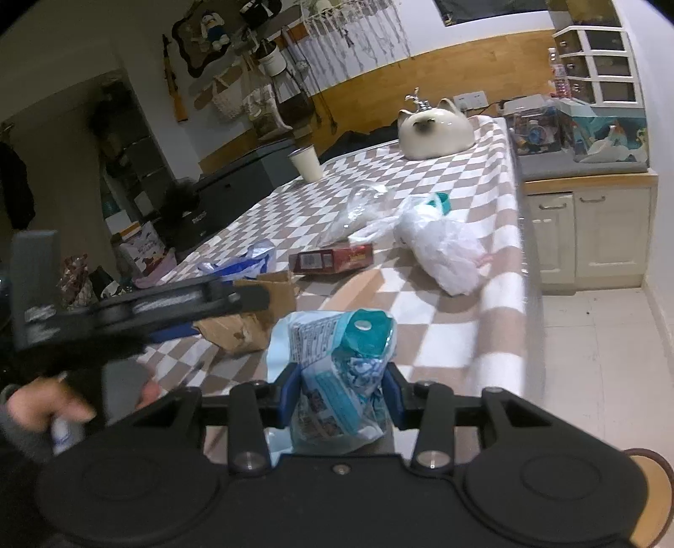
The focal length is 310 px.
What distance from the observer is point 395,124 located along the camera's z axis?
4.835 ft

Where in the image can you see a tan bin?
(650, 493)

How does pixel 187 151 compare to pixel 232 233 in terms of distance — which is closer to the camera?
pixel 232 233

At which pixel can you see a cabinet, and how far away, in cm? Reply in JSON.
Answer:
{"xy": [590, 227], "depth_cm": 89.2}

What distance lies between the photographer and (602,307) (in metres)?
0.95

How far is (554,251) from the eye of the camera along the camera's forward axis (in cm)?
101.9

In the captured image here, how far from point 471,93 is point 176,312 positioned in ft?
5.46

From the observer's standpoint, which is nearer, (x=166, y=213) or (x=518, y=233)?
(x=518, y=233)

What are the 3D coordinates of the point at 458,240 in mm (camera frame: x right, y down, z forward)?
(83, -38, 217)

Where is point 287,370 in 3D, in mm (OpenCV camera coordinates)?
(-22, 30, 116)

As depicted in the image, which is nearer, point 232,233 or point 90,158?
point 232,233

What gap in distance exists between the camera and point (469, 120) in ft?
1.95

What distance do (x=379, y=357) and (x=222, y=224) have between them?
2174 millimetres

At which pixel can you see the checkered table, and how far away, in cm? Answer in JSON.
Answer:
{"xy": [434, 307], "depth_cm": 23.7}

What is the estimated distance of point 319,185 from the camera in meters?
0.81

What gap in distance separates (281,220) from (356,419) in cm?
60.0

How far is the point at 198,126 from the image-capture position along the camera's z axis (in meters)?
2.08

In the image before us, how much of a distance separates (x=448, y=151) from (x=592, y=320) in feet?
3.00

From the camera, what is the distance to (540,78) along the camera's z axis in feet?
3.38

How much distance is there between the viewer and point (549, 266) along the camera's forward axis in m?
1.07
